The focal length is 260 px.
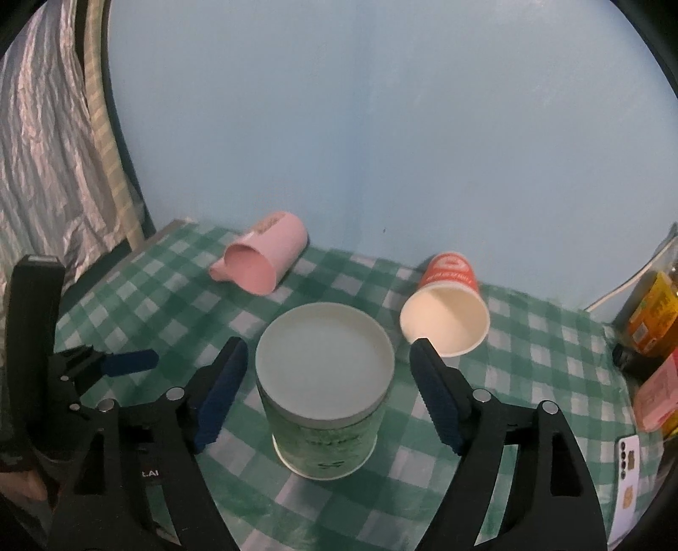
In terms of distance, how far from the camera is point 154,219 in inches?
20.41

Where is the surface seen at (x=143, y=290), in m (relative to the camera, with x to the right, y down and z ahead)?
(-0.279, 0.011, 0.317)

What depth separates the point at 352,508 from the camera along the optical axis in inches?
5.81

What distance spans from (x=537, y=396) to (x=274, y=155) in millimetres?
462

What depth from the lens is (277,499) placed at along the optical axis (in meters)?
0.15

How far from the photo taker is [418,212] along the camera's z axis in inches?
12.75

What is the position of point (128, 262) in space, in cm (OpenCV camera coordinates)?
(-36.1, -3.8, 36.5)

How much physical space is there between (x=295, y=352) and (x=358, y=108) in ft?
0.92

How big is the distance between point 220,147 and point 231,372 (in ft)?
1.24

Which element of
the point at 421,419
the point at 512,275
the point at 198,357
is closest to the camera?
the point at 421,419

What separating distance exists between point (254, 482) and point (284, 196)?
0.36m

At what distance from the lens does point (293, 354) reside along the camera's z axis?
98 millimetres

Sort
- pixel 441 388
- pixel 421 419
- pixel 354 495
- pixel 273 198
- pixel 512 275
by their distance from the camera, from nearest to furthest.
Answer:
pixel 441 388 < pixel 354 495 < pixel 421 419 < pixel 512 275 < pixel 273 198

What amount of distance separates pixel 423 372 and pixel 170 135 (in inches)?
20.04

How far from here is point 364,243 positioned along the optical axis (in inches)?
15.13

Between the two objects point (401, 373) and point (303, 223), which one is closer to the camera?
point (401, 373)

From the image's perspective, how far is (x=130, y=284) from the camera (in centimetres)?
32.5

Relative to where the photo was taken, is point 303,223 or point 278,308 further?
point 303,223

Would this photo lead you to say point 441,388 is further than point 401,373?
No

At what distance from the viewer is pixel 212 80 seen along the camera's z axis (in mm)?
263

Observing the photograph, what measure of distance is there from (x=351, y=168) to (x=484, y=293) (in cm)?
25.4

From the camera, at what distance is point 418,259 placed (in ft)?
1.19

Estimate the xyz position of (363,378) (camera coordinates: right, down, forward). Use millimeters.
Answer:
(12, 35, 92)
